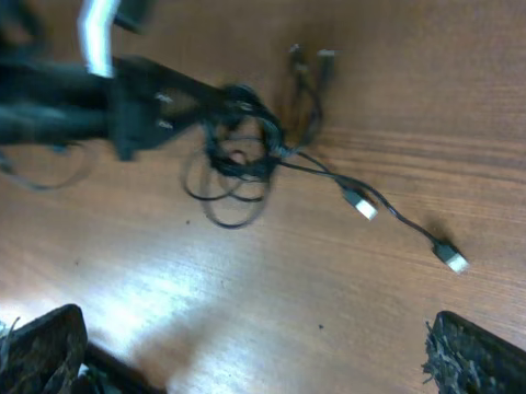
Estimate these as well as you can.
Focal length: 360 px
the small plug located at (445,251) horizontal offset from tool tip (cm; positive means left) = -14
jaw tips to the small plug located at (445,251) forward along the gripper's axis (cm) = 16
